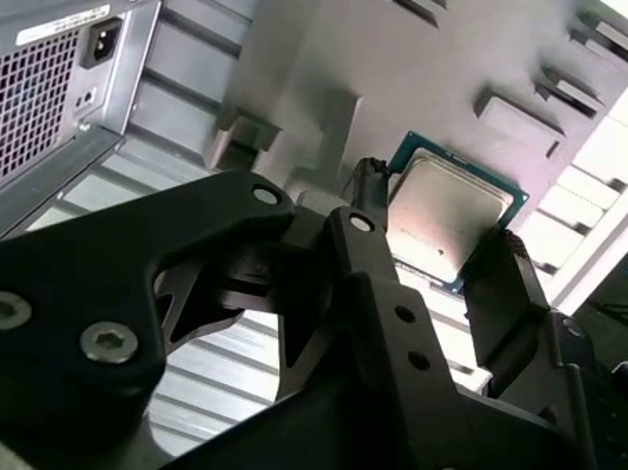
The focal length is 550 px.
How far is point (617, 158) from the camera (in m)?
0.371
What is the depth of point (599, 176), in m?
0.379
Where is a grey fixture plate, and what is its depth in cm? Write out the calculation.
Pixel: (509, 21)
Endpoints: (246, 48), (627, 85)
Size in pixels = √((627 − 246)² + (85 − 48)²) = 383 px
Real size ≈ 23.4 cm
Distance = focal length × real size ÷ size in pixels = 550 × 23.4 ÷ 383 = 33.6 cm
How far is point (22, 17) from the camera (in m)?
0.186
